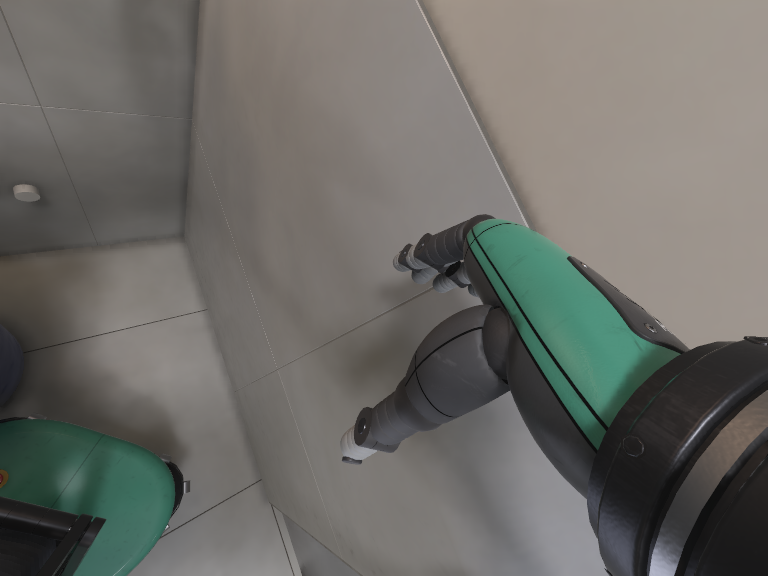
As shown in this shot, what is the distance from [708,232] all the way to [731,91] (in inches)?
2.55

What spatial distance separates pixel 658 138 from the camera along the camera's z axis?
0.17 m

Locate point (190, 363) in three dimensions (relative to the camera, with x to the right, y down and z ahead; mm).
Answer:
(-771, 301, 1284)

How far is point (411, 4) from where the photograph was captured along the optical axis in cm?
26.3

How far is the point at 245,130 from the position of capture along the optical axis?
601mm

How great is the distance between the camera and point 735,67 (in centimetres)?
14.7

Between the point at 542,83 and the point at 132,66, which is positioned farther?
the point at 132,66

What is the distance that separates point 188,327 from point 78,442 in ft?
1.71

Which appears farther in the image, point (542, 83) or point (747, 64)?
point (542, 83)

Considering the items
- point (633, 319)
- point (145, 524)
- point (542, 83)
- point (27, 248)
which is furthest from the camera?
point (27, 248)

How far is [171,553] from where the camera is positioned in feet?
3.53

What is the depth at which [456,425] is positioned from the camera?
33.3cm

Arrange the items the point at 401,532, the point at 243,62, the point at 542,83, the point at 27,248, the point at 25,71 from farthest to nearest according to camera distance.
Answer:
1. the point at 27,248
2. the point at 25,71
3. the point at 243,62
4. the point at 401,532
5. the point at 542,83

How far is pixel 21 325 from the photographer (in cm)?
107.3

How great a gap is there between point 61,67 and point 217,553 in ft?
4.81

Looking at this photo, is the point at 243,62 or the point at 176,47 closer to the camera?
the point at 243,62

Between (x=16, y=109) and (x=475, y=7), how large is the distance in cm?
99.0

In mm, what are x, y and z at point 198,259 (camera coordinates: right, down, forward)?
(-738, -113, 1282)

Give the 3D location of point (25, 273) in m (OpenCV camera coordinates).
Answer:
(-1.246, -0.050, 1.121)

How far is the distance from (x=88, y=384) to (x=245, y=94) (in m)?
1.16

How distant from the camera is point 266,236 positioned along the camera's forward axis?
0.64 m

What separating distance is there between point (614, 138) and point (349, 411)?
480mm

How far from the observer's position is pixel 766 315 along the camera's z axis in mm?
156
